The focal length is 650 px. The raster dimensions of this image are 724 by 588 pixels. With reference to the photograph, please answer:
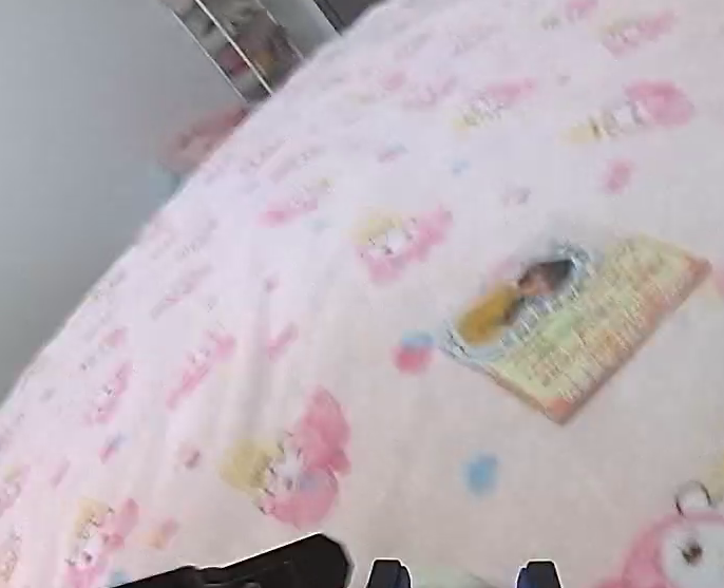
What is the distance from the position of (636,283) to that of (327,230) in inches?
13.00

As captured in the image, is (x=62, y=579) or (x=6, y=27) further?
(x=6, y=27)

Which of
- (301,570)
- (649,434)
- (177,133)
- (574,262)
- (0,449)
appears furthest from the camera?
(177,133)

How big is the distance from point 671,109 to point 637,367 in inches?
9.40

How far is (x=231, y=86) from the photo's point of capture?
262.2 cm

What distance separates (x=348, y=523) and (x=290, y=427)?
10.1 cm

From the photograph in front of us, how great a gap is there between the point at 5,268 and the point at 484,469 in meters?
2.146

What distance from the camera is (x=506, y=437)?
0.905ft

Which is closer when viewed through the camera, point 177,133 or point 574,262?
point 574,262

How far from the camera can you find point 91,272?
2191 millimetres

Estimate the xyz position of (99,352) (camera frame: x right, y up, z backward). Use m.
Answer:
(-0.334, -0.062, -0.781)

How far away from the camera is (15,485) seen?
651mm

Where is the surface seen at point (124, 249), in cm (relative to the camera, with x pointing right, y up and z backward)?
(-87.1, 18.5, -228.2)

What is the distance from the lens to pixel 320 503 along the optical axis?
320 millimetres

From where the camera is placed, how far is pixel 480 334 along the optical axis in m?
0.341

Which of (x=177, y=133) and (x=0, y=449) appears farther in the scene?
(x=177, y=133)

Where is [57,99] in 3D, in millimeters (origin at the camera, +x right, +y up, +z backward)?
(-1126, 745, -2150)

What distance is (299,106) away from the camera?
3.718ft

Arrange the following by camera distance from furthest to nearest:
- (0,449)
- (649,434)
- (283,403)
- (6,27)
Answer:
(6,27) > (0,449) > (283,403) > (649,434)

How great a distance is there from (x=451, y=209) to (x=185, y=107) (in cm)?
226.2

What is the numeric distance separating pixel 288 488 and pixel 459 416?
4.22 inches

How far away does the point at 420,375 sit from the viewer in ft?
1.143

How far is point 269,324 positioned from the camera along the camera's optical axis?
19.60 inches
